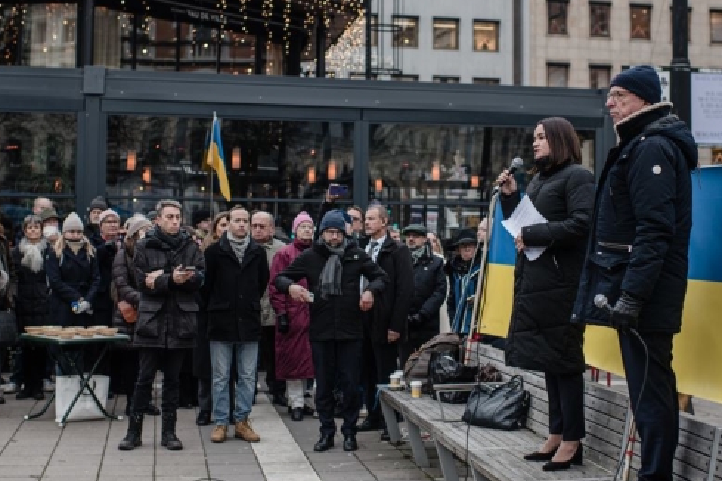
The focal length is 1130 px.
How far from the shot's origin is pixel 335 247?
10.4 metres

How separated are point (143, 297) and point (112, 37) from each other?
1281 cm

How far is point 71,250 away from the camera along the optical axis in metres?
12.6

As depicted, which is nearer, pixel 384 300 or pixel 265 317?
pixel 384 300

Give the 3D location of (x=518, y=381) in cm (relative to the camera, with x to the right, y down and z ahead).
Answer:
(112, 100, 798)

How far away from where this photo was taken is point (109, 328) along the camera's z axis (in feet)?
39.0

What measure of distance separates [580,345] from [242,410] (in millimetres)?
4819

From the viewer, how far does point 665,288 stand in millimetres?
5101

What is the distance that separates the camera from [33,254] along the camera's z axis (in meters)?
12.9

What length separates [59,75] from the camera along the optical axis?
54.6 feet

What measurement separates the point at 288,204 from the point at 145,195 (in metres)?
2.20

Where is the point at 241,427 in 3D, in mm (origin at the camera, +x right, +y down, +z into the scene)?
(-1092, 1709, 10497)

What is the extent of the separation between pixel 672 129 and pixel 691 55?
177 ft

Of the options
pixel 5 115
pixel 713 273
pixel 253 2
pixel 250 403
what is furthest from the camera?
pixel 253 2

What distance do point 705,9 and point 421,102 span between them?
46427 mm

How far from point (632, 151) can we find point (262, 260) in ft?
19.5

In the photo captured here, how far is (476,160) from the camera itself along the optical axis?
18139 millimetres

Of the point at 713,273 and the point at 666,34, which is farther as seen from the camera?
the point at 666,34

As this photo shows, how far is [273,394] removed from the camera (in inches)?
508

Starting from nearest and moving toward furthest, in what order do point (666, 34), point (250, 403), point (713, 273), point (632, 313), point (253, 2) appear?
point (632, 313)
point (713, 273)
point (250, 403)
point (253, 2)
point (666, 34)

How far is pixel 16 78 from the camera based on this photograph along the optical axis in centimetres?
1651

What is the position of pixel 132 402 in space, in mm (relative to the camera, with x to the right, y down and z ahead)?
(-2037, 1438, 10247)
